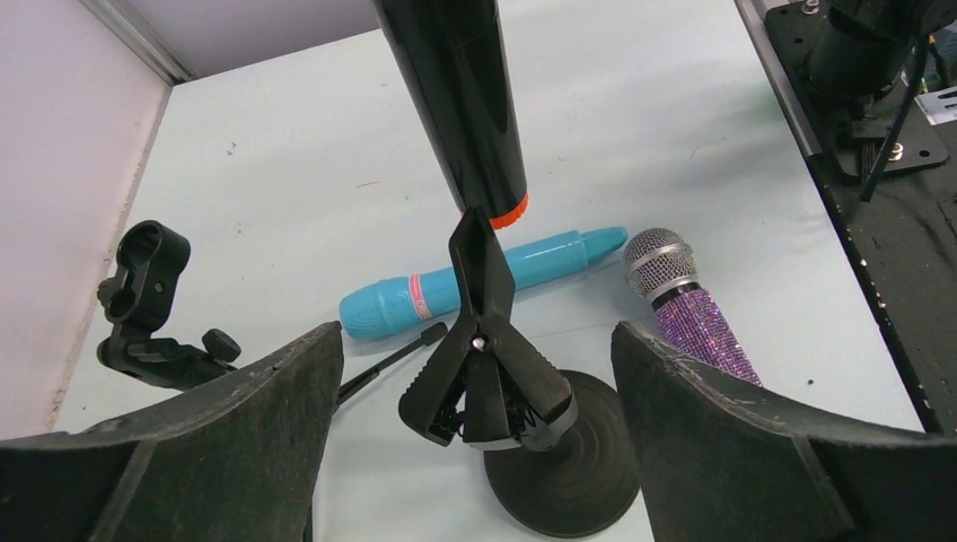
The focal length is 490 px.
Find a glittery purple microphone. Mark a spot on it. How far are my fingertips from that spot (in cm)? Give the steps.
Where the fingertips would meet: pixel (476, 333), depth ~ 14.9 cm
Glittery purple microphone: pixel (659, 256), depth ~ 33.8 cm
Ahead = object depth - fingertip depth = 33.8 - 14.9 = 18.9 cm
Right of the fingertips ~ 12.6 cm
Down from the fingertips ~ -2.9 cm
Straight-line distance = sqrt(ahead**2 + right**2 + down**2) = sqrt(18.9**2 + 12.6**2 + (-2.9)**2) = 22.9 cm
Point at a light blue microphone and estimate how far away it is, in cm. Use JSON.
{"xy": [384, 309], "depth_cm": 38.1}
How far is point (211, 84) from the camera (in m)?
0.65
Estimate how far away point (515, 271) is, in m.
0.38
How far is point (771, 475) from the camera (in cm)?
6.7
